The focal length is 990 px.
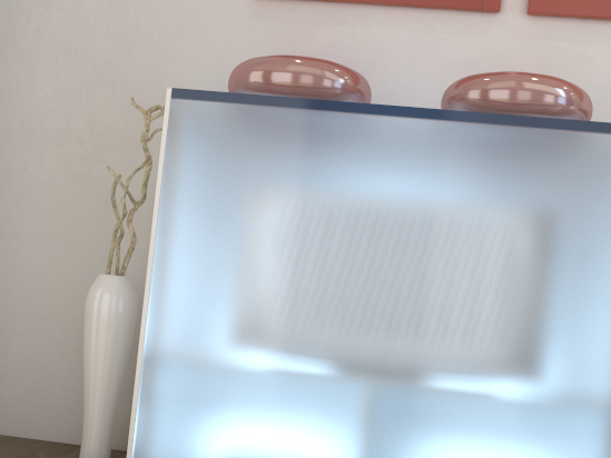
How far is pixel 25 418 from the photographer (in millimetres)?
4100

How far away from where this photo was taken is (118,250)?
386 cm

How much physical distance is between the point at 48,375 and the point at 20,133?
1041 millimetres

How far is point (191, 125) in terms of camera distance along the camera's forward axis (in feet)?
11.3

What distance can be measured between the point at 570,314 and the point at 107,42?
2.23 meters

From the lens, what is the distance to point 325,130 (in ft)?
11.2

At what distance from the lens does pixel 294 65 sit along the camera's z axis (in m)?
3.53

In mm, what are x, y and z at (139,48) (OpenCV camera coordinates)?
(-703, -765, 4201)

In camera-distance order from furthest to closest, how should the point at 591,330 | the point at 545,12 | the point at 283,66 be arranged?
the point at 545,12 → the point at 283,66 → the point at 591,330

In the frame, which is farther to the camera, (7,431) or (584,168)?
(7,431)

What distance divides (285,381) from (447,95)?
120cm

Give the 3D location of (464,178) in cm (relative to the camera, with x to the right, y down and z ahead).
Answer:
(53, -17, 336)

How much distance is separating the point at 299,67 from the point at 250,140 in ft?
1.08

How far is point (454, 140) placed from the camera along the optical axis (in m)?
3.38

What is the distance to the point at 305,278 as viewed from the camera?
3.37 metres

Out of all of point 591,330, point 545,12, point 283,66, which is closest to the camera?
point 591,330

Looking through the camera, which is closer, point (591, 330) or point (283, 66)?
point (591, 330)

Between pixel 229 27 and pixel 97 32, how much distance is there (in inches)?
22.5

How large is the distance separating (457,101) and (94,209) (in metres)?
1.59

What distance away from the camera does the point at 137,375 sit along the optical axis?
3391 mm

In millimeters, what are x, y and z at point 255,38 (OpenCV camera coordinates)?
(-210, -794, 4162)

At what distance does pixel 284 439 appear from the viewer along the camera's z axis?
131 inches

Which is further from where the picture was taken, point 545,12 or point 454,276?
point 545,12
